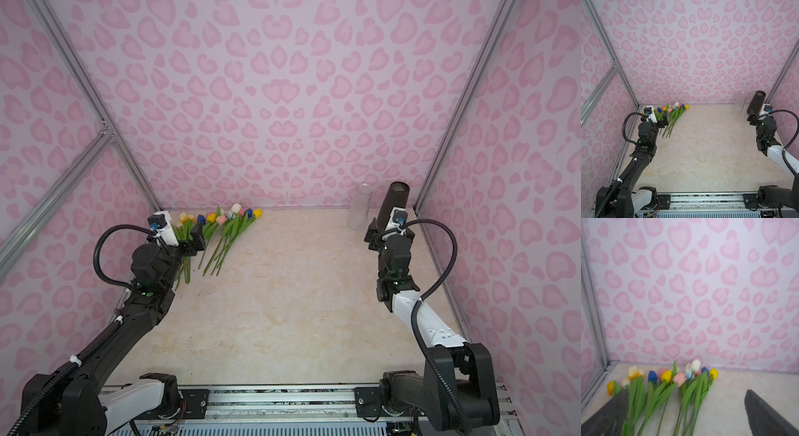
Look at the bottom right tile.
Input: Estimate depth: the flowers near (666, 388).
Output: ~16.1 in
